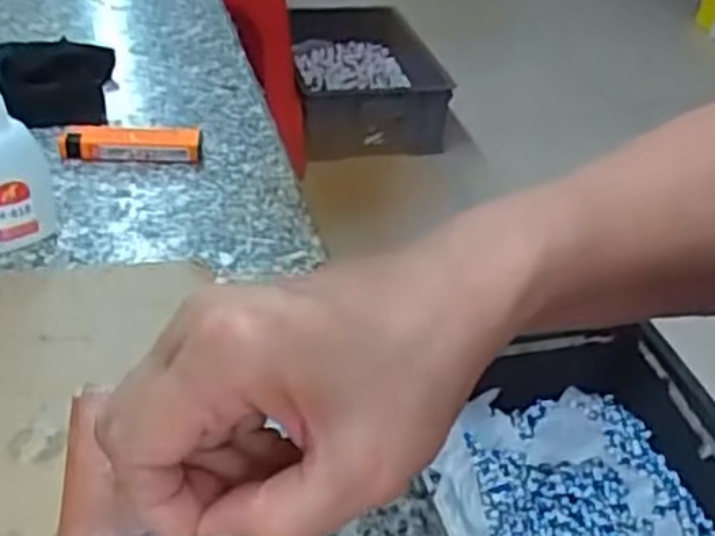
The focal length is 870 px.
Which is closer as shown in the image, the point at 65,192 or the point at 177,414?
the point at 177,414

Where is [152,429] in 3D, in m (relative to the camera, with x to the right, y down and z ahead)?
(-0.055, 0.044, 0.232)

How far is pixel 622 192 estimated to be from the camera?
0.300m

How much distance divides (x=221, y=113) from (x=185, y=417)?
13.98 inches

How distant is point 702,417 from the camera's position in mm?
953

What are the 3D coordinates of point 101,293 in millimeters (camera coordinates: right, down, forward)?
(-119, 12, 397)

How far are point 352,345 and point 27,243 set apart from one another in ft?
0.820

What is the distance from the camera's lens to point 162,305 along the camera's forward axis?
0.393 meters

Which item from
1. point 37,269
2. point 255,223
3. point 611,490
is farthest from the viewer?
point 611,490

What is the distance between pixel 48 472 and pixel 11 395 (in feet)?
0.140

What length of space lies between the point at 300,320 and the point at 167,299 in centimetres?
18.1

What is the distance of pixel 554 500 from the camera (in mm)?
1021

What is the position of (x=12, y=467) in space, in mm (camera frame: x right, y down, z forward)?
(-126, 73, 312)

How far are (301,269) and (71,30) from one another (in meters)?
0.347

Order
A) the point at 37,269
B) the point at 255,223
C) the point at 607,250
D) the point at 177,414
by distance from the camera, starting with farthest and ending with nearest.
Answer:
the point at 255,223 → the point at 37,269 → the point at 607,250 → the point at 177,414

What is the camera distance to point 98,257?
423 millimetres

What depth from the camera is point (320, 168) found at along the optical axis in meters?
1.980

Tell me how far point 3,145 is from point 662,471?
858 mm

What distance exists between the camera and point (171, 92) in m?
0.573

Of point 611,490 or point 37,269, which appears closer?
point 37,269

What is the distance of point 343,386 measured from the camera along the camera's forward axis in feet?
0.760

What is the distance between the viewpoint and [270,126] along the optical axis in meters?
0.540

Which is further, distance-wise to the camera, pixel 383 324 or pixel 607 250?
pixel 607 250
